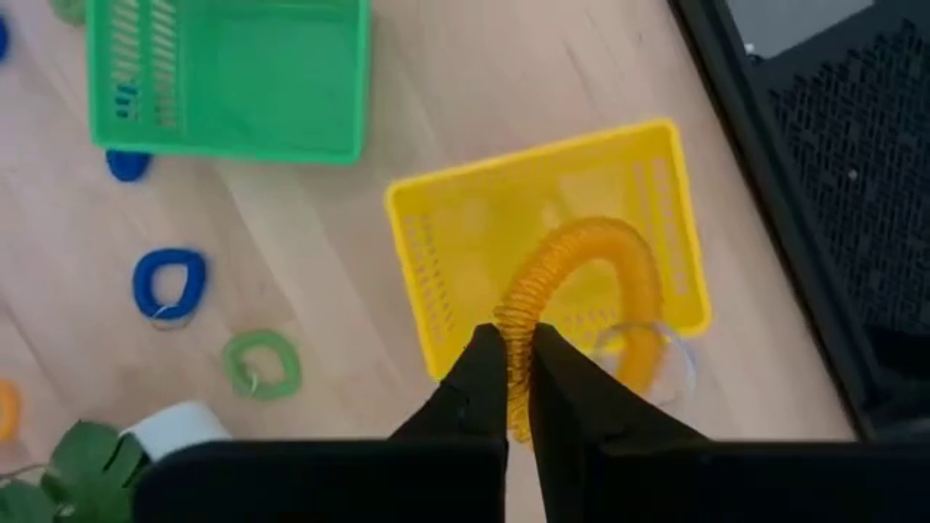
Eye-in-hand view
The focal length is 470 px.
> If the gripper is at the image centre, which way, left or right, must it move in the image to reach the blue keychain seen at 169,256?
left
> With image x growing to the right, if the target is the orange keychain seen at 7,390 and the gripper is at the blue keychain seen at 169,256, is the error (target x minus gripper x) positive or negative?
negative
